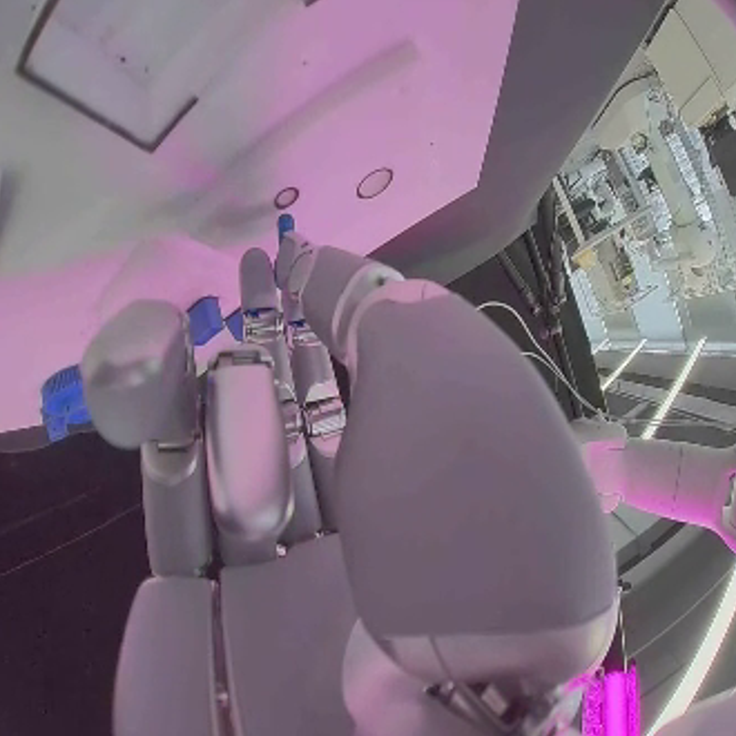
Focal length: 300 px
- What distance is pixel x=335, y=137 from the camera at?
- approximately 11.0 centimeters
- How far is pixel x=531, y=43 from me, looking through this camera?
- approximately 10.0 centimeters
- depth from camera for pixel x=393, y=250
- approximately 27.9 centimeters
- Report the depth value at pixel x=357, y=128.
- approximately 11.2 centimeters
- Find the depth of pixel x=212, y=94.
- approximately 6.7 centimeters
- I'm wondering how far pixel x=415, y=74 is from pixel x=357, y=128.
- approximately 3.1 centimeters
